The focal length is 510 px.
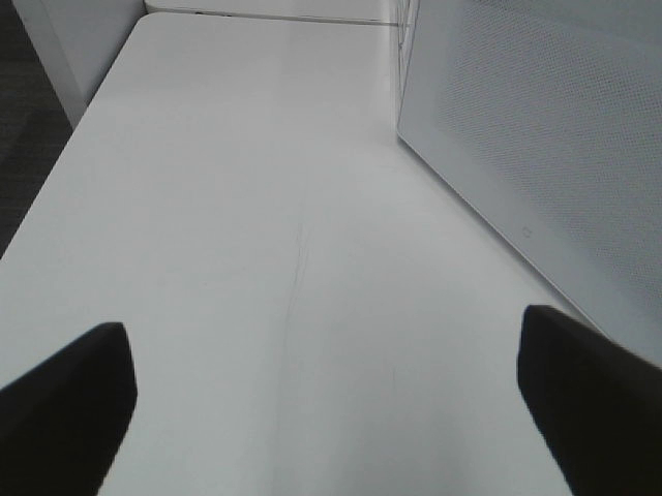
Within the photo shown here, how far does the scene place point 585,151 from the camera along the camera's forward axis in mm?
345

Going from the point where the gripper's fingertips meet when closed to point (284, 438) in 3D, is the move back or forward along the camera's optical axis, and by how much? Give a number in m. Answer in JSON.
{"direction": "forward", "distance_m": 0.228}

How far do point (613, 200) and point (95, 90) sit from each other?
563 mm

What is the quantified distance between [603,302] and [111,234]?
0.41 meters

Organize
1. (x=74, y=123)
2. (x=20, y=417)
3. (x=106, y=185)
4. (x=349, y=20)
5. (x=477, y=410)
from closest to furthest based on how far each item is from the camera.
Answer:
(x=20, y=417), (x=477, y=410), (x=106, y=185), (x=74, y=123), (x=349, y=20)

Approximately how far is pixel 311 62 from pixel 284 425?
446 millimetres

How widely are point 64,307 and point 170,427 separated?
0.453ft

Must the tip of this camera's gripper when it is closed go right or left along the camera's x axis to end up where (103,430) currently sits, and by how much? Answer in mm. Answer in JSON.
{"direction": "left", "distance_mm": 46}

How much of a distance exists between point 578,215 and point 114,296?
0.36 meters

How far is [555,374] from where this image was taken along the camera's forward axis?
10.5 cm

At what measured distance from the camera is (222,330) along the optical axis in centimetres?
40.1

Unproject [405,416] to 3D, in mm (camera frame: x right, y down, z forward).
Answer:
(54, 134, 359)

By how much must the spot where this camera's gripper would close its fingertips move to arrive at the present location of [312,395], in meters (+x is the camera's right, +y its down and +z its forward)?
(-0.012, 0.090, 0.247)

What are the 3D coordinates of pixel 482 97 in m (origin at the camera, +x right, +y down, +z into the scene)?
(0.125, -0.104, 0.416)

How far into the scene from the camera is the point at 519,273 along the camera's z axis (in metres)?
0.44

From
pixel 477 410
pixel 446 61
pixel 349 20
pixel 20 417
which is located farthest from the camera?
pixel 349 20

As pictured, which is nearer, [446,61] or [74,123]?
[446,61]

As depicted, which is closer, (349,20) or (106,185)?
(106,185)

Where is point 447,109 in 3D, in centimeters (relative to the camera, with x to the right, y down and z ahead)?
(10.7, -10.6, 46.4)

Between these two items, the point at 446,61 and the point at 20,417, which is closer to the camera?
the point at 20,417

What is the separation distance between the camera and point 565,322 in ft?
0.35

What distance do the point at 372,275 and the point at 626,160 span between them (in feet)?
0.67

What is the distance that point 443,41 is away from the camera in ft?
1.42

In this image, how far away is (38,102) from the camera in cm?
178.8

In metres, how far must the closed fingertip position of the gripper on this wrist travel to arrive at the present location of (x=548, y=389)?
0.05

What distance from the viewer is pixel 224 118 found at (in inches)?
22.36

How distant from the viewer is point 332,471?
33.5cm
